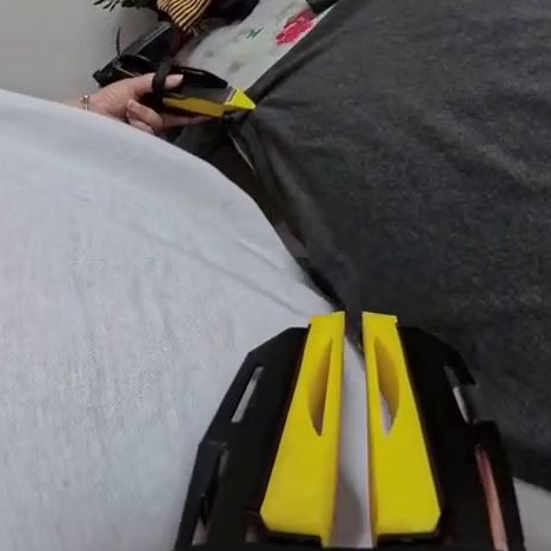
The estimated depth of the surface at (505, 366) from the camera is 136 mm.
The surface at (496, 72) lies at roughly 179 mm from the camera.
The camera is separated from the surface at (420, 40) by 235 mm.
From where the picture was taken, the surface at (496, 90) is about 177 mm away.
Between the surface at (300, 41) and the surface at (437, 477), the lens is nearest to the surface at (437, 477).
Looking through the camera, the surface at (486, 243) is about 161 mm away.
